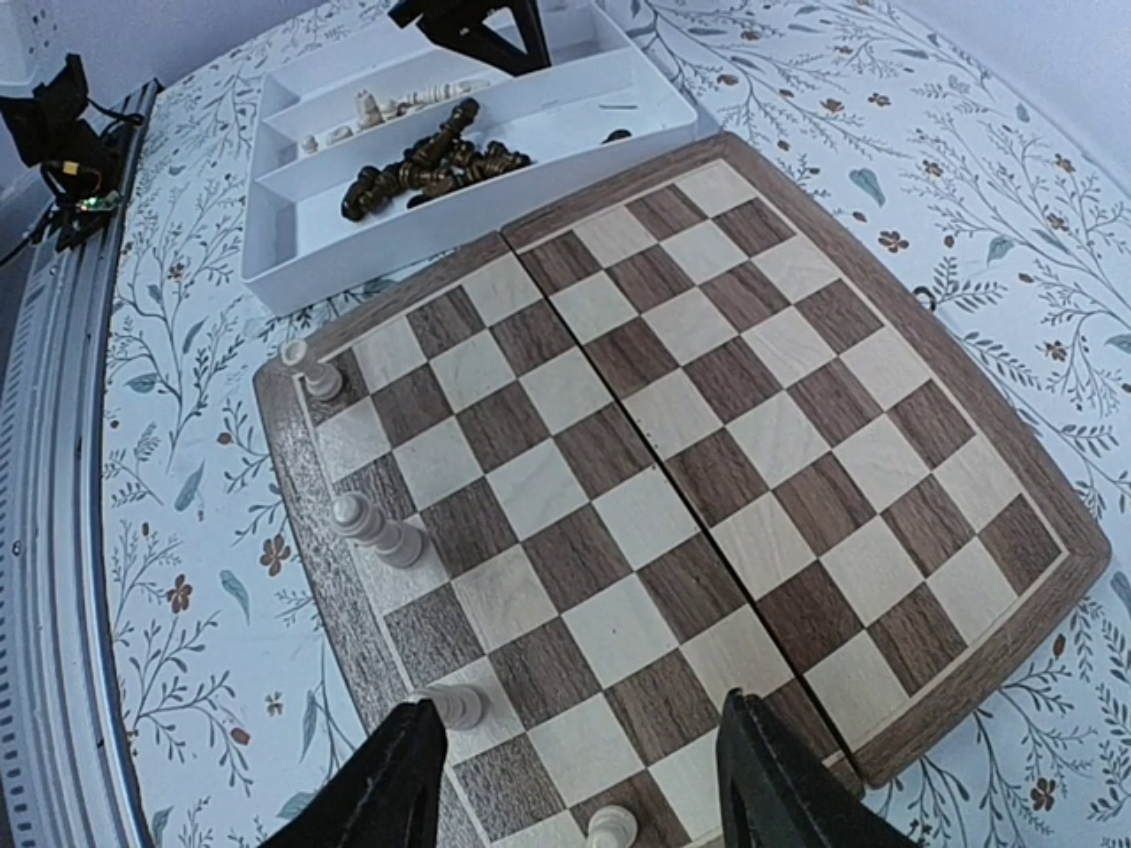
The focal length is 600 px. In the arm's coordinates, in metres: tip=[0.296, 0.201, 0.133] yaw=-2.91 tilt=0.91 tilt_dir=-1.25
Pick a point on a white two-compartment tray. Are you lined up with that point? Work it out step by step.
White two-compartment tray: at (304, 265)
Going straight down, the gripper lands at: (613, 714)
Gap right in the picture ~ -0.150 m
Gap up in the picture ~ 0.211 m
Picture right, in the arm's axes = (cos(yaw), sin(yaw)) = (cos(-2.91), sin(-2.91)) = (-0.973, -0.230)
Picture up, in the arm's axes = (-sin(yaw), cos(yaw)) = (0.230, -0.973)
Move = gap right * picture right + gap up * picture up = -0.150 * (-0.973, -0.230) + 0.211 * (0.230, -0.973) = (0.194, -0.171) m
New position = tip + move = (0.296, 0.201) + (0.194, -0.171) = (0.490, 0.030) m
Distance to move = sqrt(0.194**2 + (-0.171)**2) = 0.259 m
Lined up (within 0.02 m)? 0.259 >= 0.02, so no
